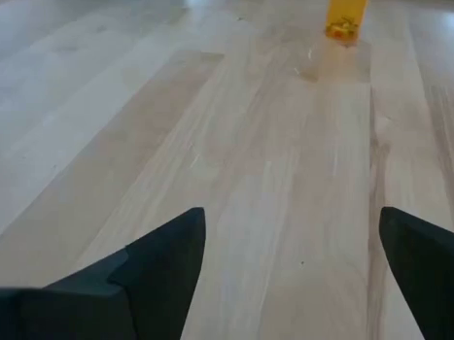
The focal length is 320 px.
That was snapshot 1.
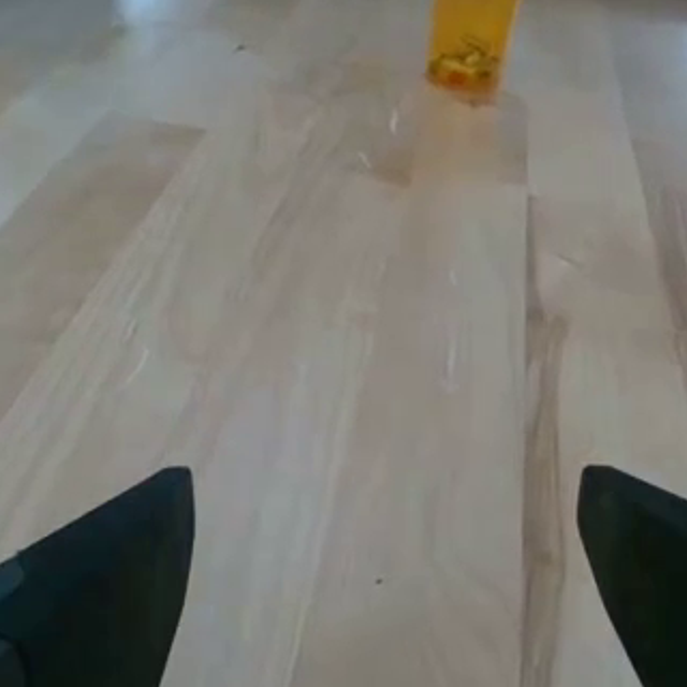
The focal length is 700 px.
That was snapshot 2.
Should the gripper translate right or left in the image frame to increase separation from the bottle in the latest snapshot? left
